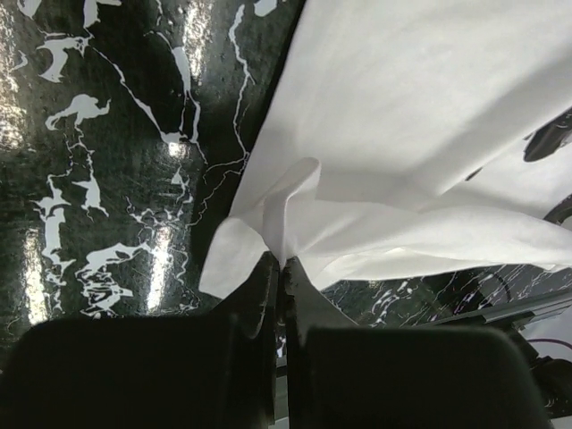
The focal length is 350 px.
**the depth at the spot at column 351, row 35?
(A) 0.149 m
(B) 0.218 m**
A

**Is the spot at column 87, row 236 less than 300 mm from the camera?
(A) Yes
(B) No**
A

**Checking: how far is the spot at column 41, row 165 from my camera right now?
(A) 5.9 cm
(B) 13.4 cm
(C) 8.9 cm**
B

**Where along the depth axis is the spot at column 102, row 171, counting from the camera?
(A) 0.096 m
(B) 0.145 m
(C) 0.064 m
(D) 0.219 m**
B

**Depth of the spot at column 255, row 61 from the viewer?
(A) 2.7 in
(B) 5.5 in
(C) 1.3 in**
B

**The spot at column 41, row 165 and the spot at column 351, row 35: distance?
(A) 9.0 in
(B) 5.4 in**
B

